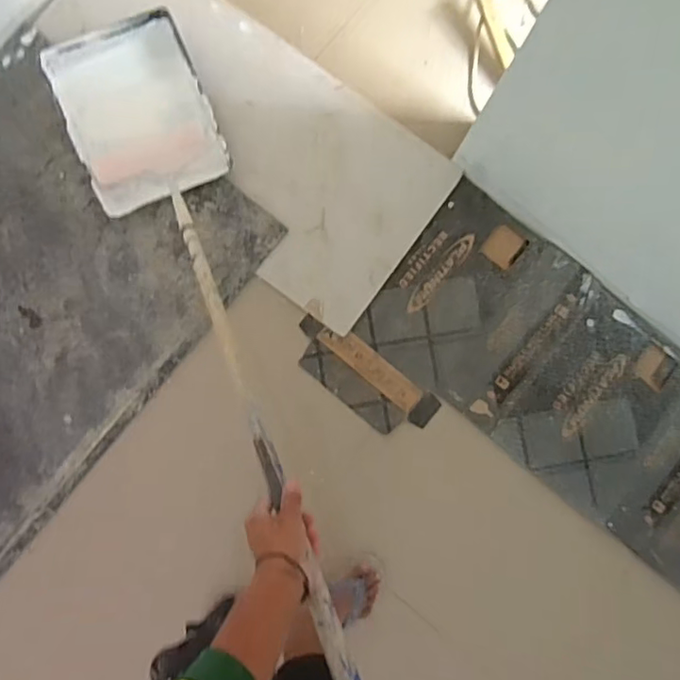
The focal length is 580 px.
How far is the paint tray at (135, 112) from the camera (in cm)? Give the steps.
Edges: (99, 30), (165, 198)
Physical size ~ 37.6 cm
Apparent size = sqrt((165 - 99)**2 + (198 - 30)**2) = 180 px
Distance from the camera = focal length * physical size / apparent size = 580 * 37.6 / 180 = 121.2 cm
